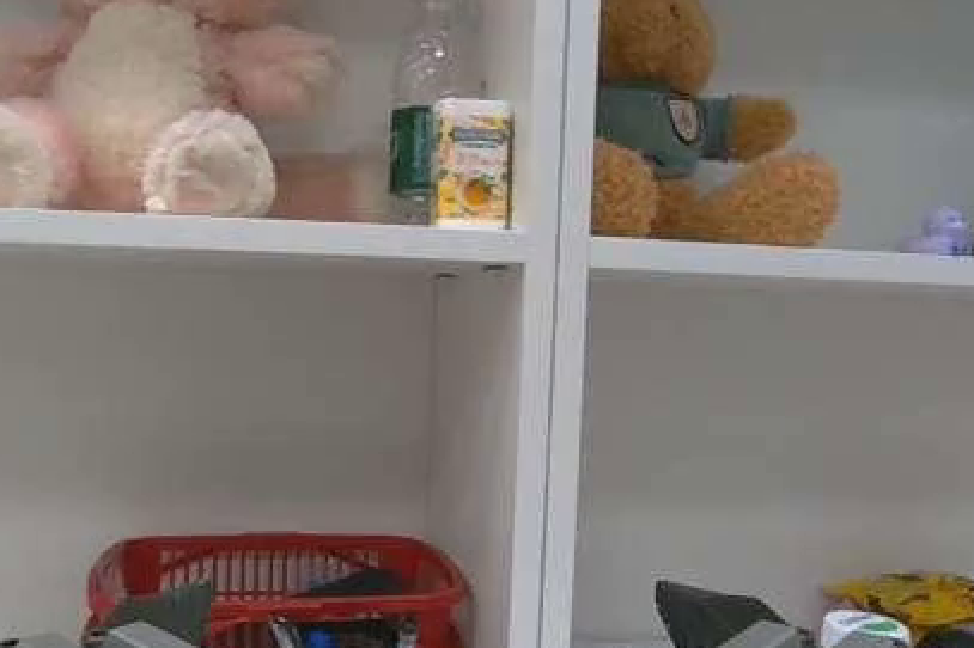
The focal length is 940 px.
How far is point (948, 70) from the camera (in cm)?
83.6
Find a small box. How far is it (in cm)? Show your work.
Location: (475, 127)
Edge pixels: (435, 162), (512, 164)
Span in pixels = √((512 - 435)² + (164 - 162)²) = 77 px
Actual span ≈ 4.6 cm
Distance = focal length · actual span / span in pixels = 940 · 4.6 / 77 = 56.2 cm
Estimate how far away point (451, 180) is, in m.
0.560
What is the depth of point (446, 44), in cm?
62.2
